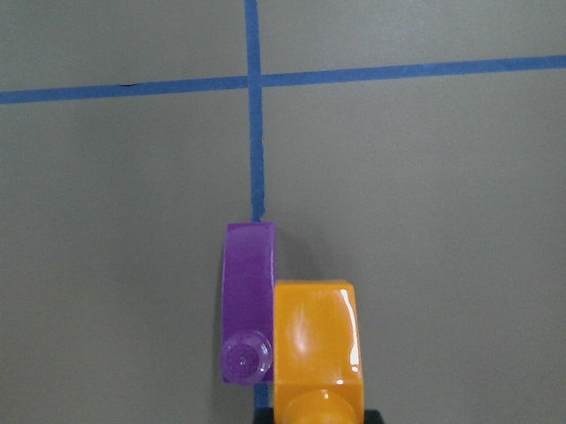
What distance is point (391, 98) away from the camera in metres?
0.295

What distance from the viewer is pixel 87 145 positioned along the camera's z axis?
300 millimetres

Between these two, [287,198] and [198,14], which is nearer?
[287,198]

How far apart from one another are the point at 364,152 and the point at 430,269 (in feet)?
0.300

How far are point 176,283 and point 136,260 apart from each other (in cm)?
3.3

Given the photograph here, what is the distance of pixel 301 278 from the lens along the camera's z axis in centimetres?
27.5

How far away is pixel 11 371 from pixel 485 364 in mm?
312

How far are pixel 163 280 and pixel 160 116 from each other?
120mm

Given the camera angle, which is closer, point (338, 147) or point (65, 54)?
point (338, 147)

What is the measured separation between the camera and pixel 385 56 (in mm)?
300

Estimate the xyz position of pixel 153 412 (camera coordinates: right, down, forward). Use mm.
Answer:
(-84, 130, 264)

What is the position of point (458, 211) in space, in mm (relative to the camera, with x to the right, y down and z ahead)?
(118, 1, 278)

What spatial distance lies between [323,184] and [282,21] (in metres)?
0.130

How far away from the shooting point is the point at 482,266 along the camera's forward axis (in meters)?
0.270

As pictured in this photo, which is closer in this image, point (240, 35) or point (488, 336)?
point (488, 336)

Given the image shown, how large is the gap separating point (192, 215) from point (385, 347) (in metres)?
0.157

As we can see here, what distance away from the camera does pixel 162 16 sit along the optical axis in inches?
12.43

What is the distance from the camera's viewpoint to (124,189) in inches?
11.51

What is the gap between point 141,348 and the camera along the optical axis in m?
0.272

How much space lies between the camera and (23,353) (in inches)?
10.83

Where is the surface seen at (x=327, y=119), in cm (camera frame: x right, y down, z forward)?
(3.1, -6.6, 29.4)
